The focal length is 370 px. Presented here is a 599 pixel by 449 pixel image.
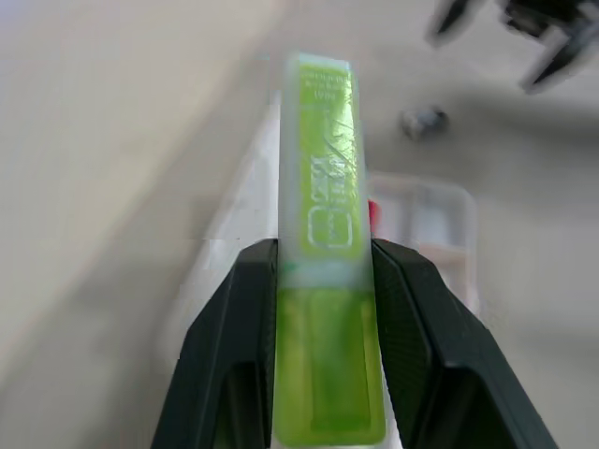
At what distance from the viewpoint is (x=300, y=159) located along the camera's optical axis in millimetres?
101

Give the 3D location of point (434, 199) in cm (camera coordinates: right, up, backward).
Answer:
(10.5, 2.1, -28.7)

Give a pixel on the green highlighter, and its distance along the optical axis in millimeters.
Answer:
[323, 244], 91 millimeters

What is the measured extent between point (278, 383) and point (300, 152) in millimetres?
59

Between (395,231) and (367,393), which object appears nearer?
(367,393)

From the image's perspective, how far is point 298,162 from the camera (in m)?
0.101

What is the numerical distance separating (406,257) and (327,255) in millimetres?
19

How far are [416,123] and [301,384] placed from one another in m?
0.312

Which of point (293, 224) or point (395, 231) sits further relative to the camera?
point (395, 231)

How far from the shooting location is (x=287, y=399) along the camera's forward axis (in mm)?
78

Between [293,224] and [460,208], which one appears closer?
[293,224]

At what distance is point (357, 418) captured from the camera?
77 mm

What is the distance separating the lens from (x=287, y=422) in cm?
7.7

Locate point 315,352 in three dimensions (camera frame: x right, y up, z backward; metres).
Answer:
(0.004, -0.027, -0.080)

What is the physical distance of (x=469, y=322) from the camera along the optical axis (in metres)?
0.062

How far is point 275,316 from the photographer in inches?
3.29

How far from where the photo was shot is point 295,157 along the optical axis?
0.102 meters
